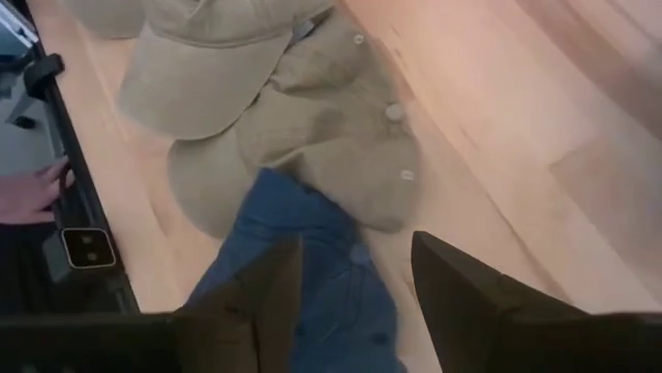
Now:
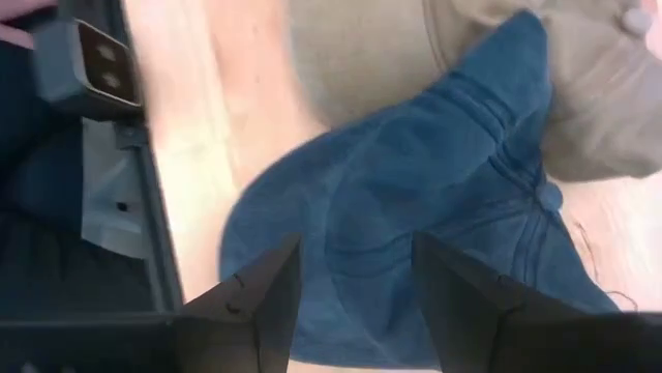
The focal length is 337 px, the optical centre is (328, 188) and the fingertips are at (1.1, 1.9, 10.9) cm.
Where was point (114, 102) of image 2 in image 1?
[96, 269]
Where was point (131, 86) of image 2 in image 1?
[109, 252]
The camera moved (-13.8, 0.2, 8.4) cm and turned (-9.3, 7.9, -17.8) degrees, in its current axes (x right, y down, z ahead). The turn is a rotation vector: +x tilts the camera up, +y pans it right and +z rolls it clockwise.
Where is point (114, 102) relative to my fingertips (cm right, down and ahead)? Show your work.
Match in image 1: (96, 269)
Lens distortion: small
Without the rotation = (96, 269) rotated by (9.3, -7.9, 17.8) degrees = (16, 130)
Parallax in x = 16 − 114 = -98 px
Pixels from centre = 16 − 328 = -312 px
Depth = (focal length × move right − pixels from centre × move ahead) / parallax = (337 × (-13.8) − (-312) × 8.4) / (-98) = (-4650.6 − (-2620.8)) / (-98) = -2029.8 / (-98) = 20.7 cm
Right of the camera ≈ -13.3 cm
Down from the camera ≈ -5.4 cm
Offset = (right, down, depth) − fingertips = (-13.3, -5.4, 20.7) − (1.1, 1.9, 10.9) = (-14.4, -7.3, 9.8) cm
Would the fingertips close on that exact spot? no
